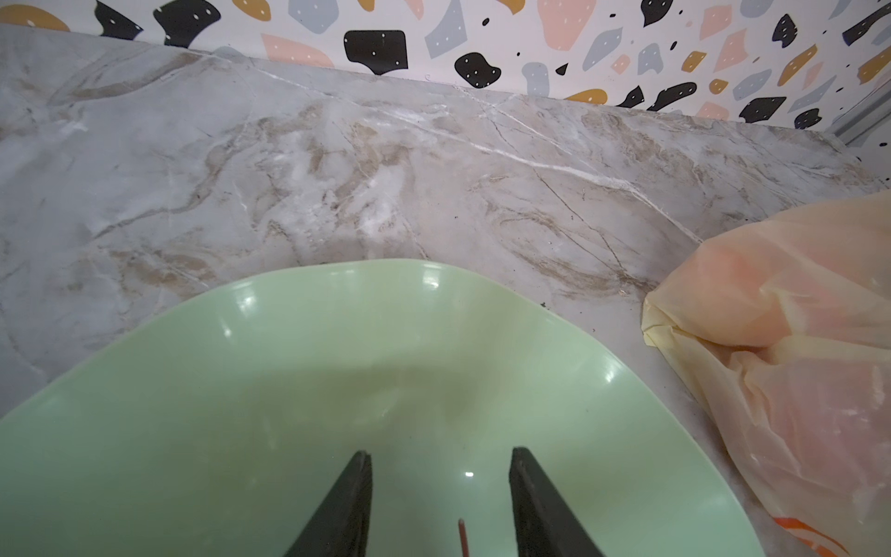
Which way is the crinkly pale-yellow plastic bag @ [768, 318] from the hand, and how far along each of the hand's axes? I'd say 16.6 cm right, 0.5 cm up and 7.2 cm forward.
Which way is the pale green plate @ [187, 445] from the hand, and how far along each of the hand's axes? I'd say 7.7 cm left, 0.5 cm up and 0.3 cm forward.
